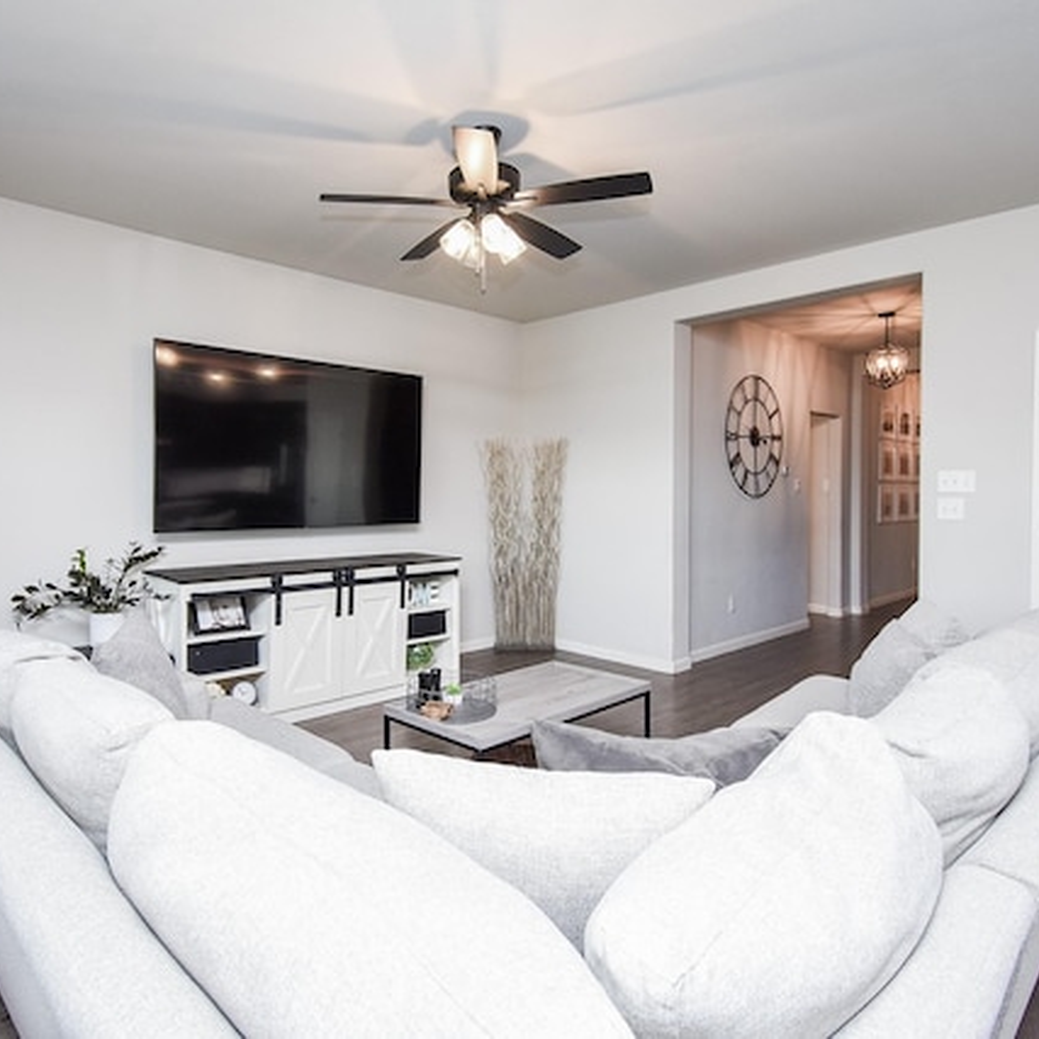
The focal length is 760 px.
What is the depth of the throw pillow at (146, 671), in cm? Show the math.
Endpoints: (109, 637), (189, 716)
Actual size ≈ 29.2 cm
Size in pixels = √((189 - 109)² + (716 - 637)²) = 112 px
Distance = focal length · actual size / size in pixels = 760 · 29.2 / 112 = 198.1 cm
